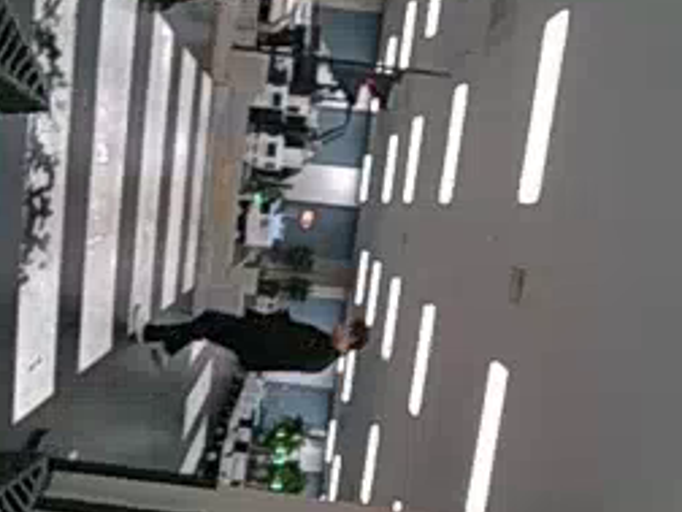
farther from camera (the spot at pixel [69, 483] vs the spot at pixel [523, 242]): The spot at pixel [523, 242]
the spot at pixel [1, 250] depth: 214 cm
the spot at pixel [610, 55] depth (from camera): 343 cm
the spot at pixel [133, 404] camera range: 430 cm
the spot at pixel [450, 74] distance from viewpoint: 672 cm
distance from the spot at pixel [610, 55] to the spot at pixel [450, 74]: 342 cm
